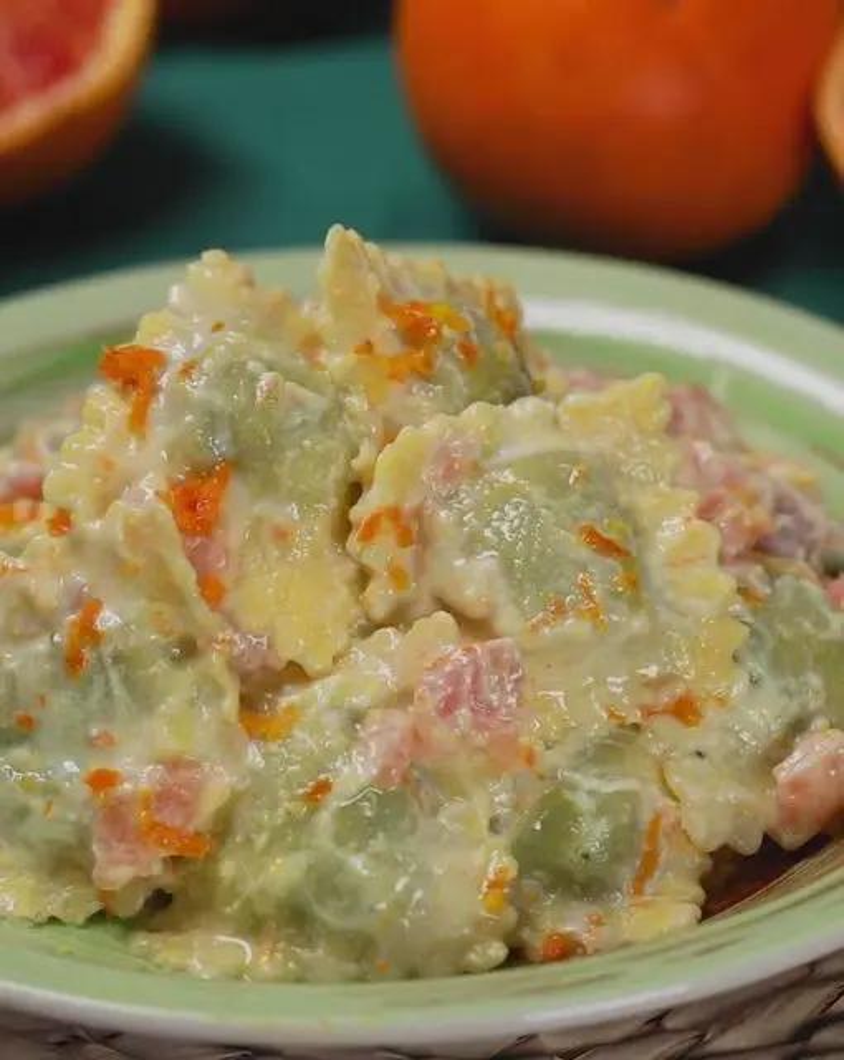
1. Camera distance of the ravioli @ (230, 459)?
roughly 33.0 centimetres
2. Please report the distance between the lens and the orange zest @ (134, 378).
roughly 33.4 centimetres
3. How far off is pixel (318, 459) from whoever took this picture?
roughly 33.1 centimetres
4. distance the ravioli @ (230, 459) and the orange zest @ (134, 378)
roughly 1.7 centimetres
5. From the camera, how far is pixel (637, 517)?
roughly 33.8 centimetres
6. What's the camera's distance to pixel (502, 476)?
roughly 33.2 centimetres
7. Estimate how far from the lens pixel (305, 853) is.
roughly 31.0 centimetres
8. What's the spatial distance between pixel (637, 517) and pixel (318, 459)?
roughly 4.1 centimetres
